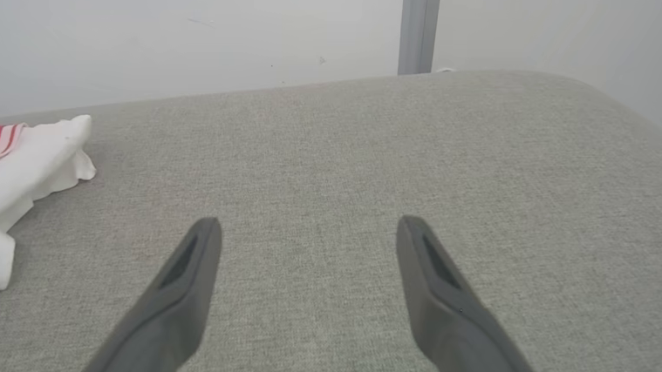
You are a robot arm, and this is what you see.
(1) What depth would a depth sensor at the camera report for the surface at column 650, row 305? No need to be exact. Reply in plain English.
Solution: It's 21 cm away.
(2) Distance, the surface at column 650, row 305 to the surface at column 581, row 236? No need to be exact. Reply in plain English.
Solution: Around 5 cm.
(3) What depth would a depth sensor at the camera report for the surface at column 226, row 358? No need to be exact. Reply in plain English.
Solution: It's 18 cm away.
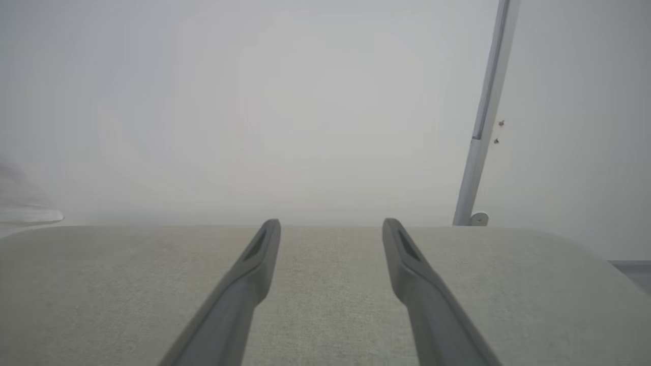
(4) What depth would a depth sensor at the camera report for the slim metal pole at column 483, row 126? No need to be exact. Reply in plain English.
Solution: It's 50 cm away.
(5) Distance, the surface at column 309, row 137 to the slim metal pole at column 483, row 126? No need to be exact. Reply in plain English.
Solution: Around 35 cm.
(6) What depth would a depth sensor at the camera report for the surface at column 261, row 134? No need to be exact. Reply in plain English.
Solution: It's 51 cm away.
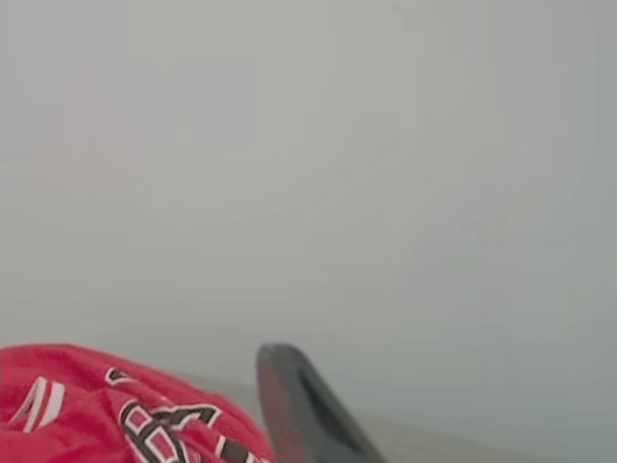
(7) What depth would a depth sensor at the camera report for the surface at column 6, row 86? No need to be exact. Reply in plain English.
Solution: It's 54 cm away.
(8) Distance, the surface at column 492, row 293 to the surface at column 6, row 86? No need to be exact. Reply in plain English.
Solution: Around 43 cm.
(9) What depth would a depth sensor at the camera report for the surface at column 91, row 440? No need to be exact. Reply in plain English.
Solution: It's 32 cm away.
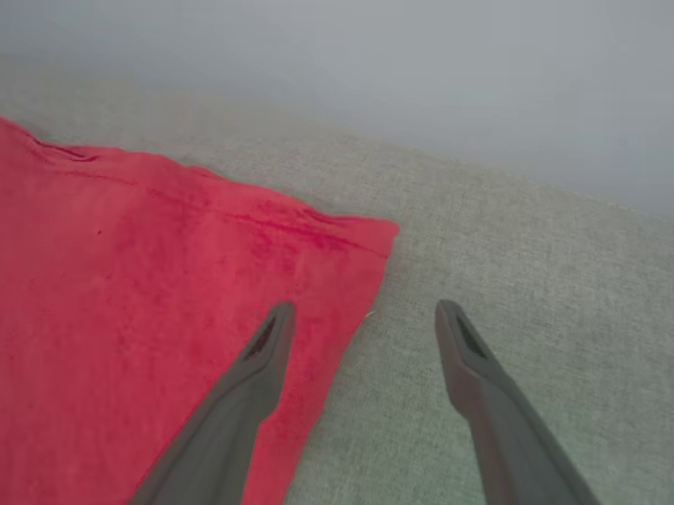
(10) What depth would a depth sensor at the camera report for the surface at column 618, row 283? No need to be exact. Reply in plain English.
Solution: It's 17 cm away.
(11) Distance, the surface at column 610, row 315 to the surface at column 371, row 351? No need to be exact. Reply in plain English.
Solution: Around 12 cm.
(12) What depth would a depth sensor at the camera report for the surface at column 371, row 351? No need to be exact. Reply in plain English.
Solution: It's 16 cm away.
